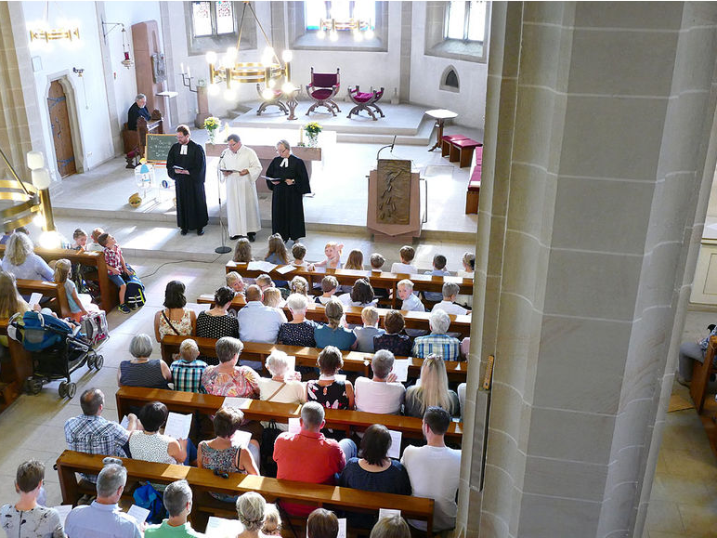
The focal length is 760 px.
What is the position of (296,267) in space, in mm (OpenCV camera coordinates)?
(-668, -19, 8213)

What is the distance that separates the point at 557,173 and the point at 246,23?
1737cm

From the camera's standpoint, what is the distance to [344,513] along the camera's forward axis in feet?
15.5

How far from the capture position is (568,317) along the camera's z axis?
3.14m

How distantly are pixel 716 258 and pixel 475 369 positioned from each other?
6005 millimetres

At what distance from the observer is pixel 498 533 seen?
3.76 m

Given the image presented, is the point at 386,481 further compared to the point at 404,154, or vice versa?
the point at 404,154

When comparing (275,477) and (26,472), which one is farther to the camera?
(275,477)

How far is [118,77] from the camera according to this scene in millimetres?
14590

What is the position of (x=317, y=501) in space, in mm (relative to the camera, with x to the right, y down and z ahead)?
(-250, 1406, 4579)

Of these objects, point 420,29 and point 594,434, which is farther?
point 420,29

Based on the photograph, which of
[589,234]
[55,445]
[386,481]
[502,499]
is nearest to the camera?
[589,234]

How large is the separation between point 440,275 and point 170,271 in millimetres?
3900

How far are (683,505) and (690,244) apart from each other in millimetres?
3405

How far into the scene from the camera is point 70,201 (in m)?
12.4

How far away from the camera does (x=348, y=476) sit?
15.4ft

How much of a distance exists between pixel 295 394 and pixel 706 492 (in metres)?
3.28

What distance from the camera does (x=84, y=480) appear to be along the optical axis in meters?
5.17

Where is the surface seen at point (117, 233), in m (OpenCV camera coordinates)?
(-3.60, -0.53, 11.31)

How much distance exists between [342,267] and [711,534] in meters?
6.23

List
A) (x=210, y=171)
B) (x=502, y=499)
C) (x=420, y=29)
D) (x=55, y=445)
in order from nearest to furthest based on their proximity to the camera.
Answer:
(x=502, y=499) < (x=55, y=445) < (x=210, y=171) < (x=420, y=29)

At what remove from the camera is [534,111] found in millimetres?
3026

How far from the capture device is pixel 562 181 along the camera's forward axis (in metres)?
2.94
